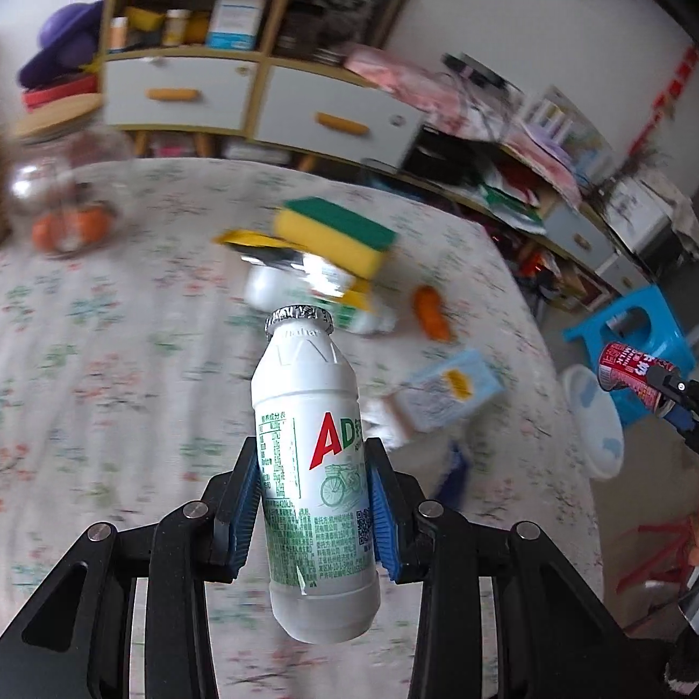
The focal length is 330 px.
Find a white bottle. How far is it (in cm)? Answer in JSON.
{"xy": [323, 588], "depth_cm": 8.0}
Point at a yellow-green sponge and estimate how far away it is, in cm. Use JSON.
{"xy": [335, 234], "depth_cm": 23.0}
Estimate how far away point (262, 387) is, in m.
0.104
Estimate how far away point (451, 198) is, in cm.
82.3
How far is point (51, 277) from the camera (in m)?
0.214
